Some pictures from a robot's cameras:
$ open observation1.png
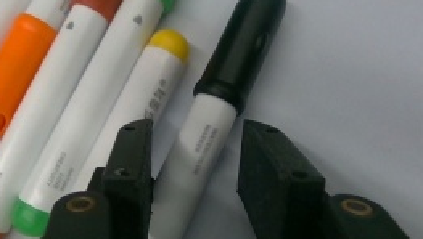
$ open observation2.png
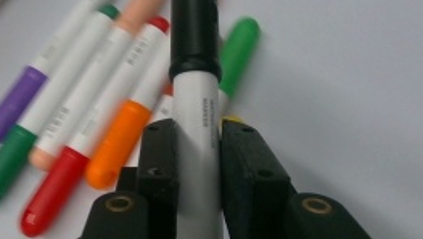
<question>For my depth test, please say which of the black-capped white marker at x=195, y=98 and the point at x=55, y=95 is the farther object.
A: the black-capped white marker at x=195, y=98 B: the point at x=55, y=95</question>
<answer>B</answer>
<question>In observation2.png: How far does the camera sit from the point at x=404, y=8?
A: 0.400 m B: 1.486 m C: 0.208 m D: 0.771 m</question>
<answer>C</answer>
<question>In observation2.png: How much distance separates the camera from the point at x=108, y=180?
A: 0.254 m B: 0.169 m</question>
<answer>B</answer>
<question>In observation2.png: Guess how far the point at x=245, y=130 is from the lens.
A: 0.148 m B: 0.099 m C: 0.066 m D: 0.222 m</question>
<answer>B</answer>
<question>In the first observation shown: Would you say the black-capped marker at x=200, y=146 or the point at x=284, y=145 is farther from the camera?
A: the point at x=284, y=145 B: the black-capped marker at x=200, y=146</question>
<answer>B</answer>
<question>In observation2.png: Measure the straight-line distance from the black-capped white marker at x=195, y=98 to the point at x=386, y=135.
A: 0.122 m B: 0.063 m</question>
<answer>A</answer>
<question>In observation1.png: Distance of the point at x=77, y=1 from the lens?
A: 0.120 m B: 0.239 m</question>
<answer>A</answer>
